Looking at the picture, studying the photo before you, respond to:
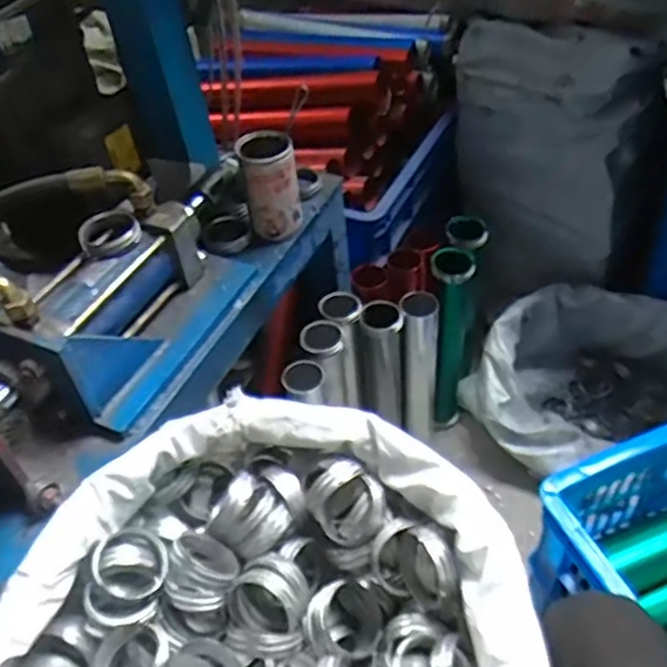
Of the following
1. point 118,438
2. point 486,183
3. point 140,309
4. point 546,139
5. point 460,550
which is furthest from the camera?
point 486,183

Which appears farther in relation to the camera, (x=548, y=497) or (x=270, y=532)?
(x=548, y=497)

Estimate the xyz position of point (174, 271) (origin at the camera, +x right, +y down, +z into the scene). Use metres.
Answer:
(-0.168, -0.065, 0.712)

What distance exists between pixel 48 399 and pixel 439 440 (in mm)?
732

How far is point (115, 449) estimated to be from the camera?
0.618 metres

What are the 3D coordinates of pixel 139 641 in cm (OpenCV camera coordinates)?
(-15.2, 24.1, 52.9)

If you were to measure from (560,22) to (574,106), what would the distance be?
12.5 cm

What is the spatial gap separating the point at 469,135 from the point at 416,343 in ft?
1.460

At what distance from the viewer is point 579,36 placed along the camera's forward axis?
1.020 meters

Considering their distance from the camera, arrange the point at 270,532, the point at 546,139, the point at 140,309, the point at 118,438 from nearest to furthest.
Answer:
the point at 270,532 < the point at 118,438 < the point at 140,309 < the point at 546,139

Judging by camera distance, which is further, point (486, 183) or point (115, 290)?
point (486, 183)

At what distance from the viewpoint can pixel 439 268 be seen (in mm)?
978

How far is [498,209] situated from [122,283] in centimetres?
80.0

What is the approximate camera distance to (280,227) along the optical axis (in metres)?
0.794

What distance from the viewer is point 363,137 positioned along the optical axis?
1.073 meters

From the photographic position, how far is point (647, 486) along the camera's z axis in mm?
771

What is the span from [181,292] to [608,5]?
0.748m

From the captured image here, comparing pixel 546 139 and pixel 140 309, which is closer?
pixel 140 309

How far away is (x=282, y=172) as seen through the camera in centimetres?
75.8

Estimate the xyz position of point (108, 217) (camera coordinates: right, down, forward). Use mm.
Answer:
(-232, -119, 696)

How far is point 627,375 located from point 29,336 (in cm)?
96.6

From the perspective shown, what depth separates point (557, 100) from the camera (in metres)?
1.078

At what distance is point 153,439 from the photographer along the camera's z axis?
0.564 m
